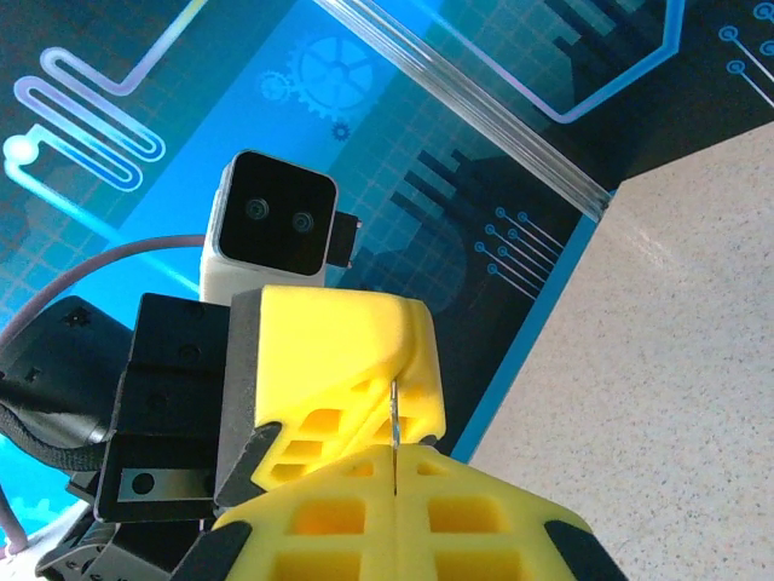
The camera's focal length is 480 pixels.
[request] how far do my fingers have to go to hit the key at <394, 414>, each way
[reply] left by 0 mm / up by 6 mm / forward by 10 mm
